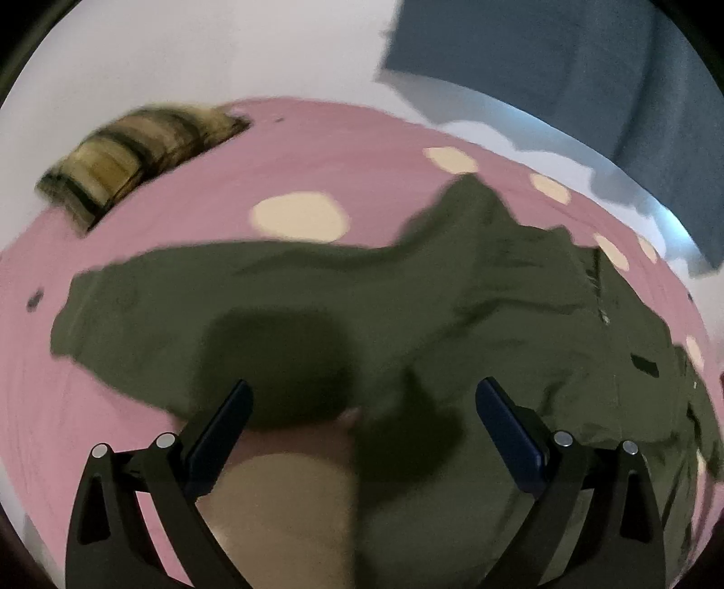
(1) Which object lies further away from the lens, the olive garment near (344, 317) or the pink cloth near (181, 195)?
Solution: the pink cloth
(2) Give me the range from the camera to the spot at pixel (144, 373).
Solution: 14.4 cm
(3) What's the as-the-crow-flies distance from the olive garment near (344, 317) to the pink cloth near (181, 195)?
Solution: 27.5 cm
(4) Depth of the spot at pixel (179, 409) from the viewer?
Solution: 13.6 cm
